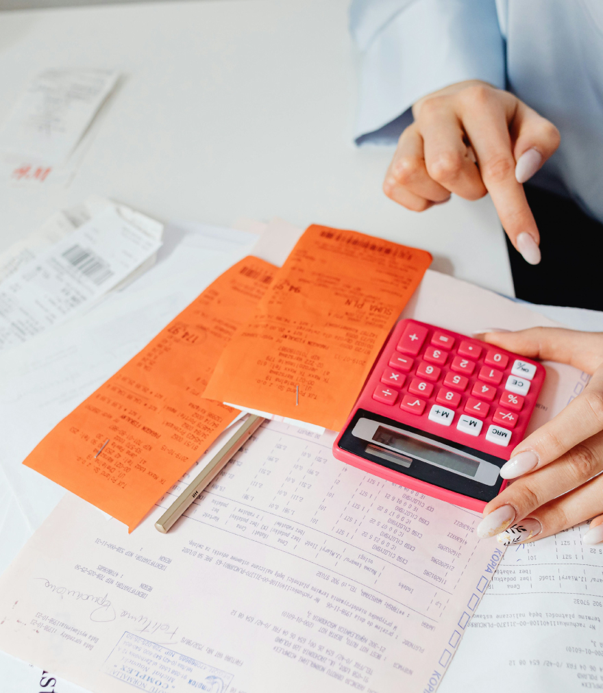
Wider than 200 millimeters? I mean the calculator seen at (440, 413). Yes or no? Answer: No
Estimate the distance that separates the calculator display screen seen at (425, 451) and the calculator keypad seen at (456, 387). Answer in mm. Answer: 42
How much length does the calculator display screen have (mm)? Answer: 52
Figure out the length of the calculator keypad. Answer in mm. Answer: 81
